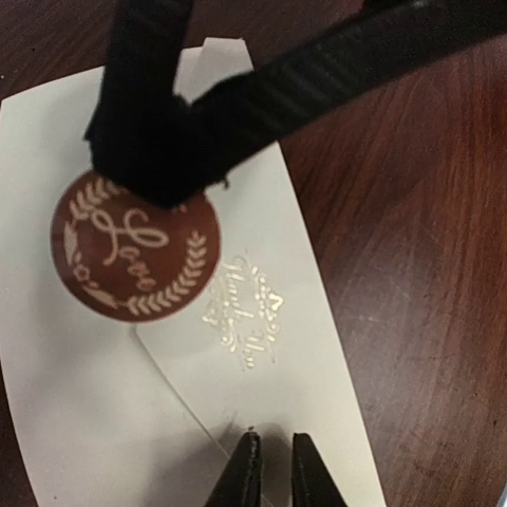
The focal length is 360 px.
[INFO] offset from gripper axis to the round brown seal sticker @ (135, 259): 0.023 m to the left / 0.065 m up.
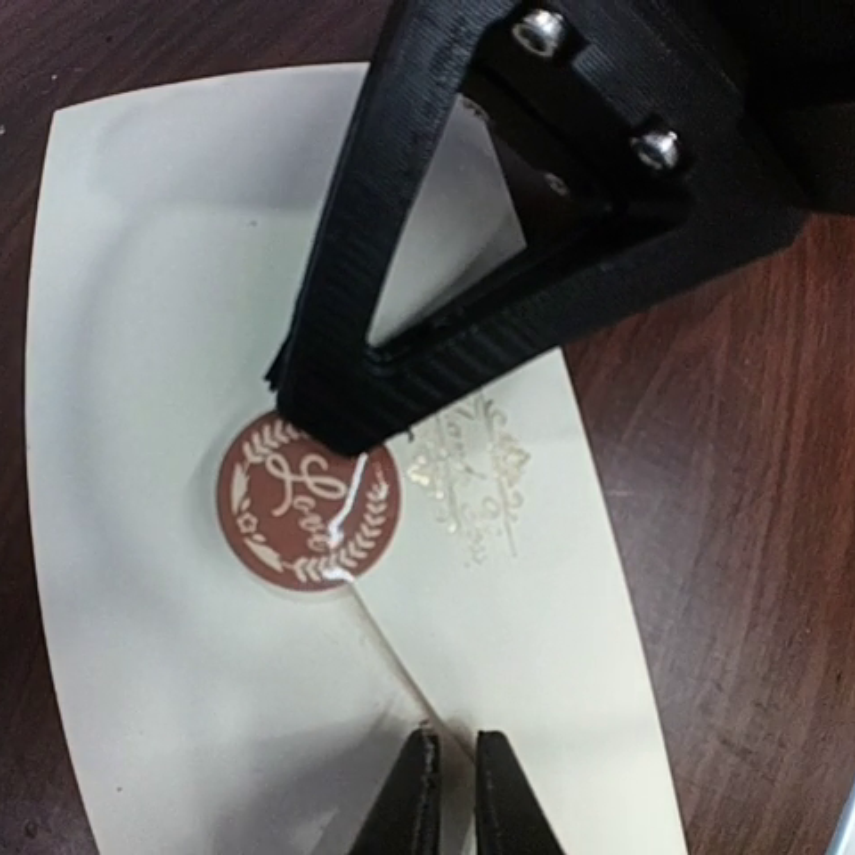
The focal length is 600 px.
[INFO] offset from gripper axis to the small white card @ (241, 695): 0.037 m to the left / 0.009 m up.
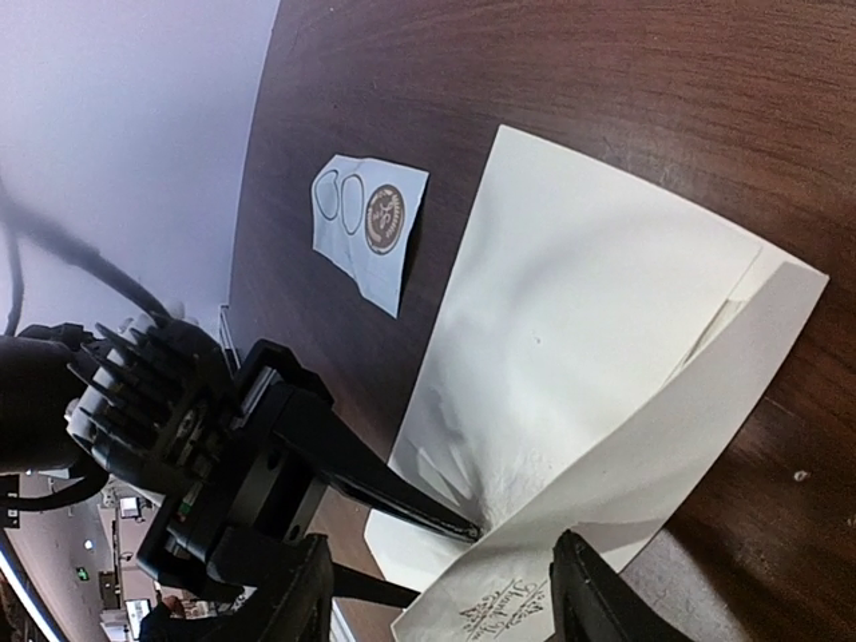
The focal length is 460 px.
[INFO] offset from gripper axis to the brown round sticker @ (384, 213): 0.025 m to the left / 0.049 m up.
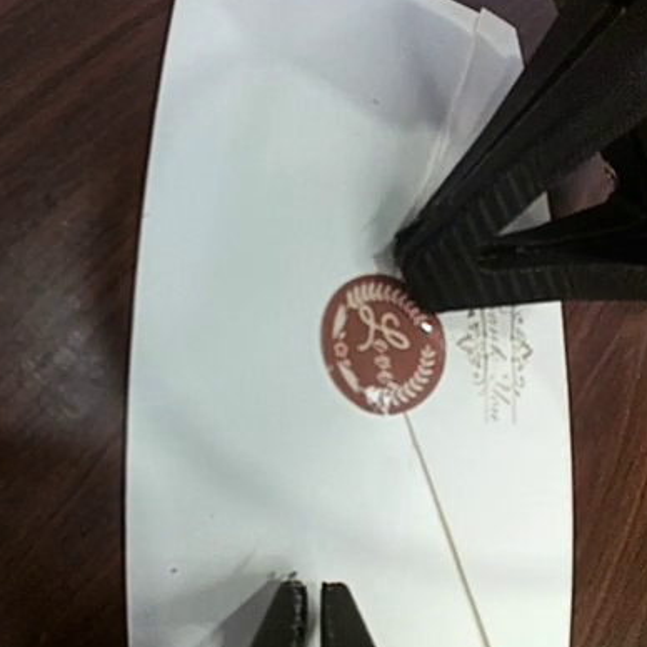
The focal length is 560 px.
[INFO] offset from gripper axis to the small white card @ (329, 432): 0.003 m to the right / 0.021 m up.
